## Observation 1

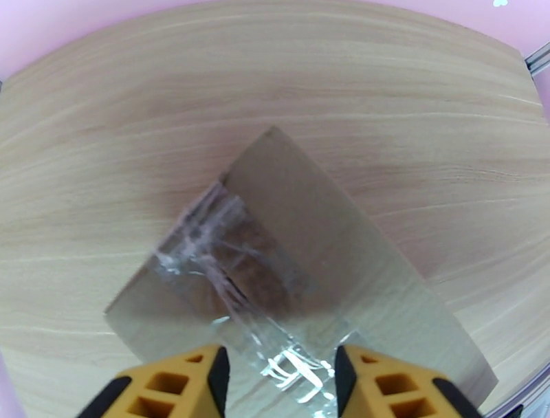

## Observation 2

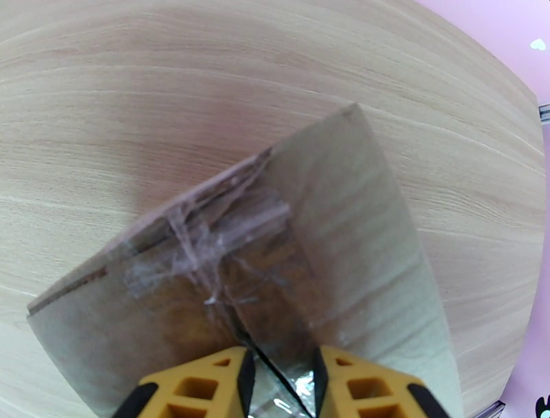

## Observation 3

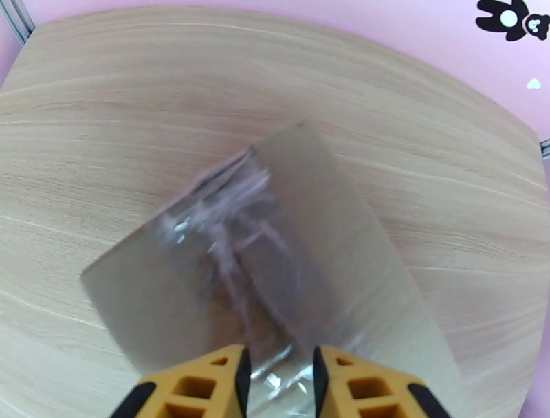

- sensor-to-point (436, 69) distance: 38.5 cm.
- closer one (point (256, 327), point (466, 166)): Point (256, 327).
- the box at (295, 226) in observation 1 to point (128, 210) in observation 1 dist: 23.1 cm.
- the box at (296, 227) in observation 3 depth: 11.3 cm.
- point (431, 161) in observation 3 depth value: 34.5 cm.
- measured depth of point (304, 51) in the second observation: 24.9 cm.
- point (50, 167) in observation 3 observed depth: 24.9 cm.
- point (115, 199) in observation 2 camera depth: 21.2 cm.
